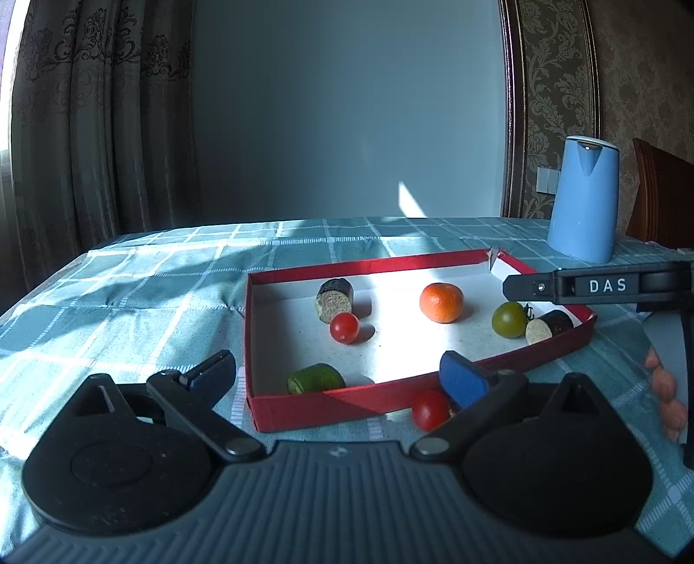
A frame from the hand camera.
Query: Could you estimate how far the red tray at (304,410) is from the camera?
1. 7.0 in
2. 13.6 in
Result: 1. 7.0 in
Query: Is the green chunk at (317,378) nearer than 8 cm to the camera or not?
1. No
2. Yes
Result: 1. No
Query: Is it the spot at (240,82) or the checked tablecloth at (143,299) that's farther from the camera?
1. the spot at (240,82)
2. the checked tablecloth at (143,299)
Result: 1. the spot at (240,82)
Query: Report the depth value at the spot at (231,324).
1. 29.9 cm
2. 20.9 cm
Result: 1. 29.9 cm
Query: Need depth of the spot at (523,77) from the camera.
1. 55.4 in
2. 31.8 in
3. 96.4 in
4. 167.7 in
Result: 2. 31.8 in
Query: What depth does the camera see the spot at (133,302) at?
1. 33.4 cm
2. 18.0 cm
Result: 1. 33.4 cm
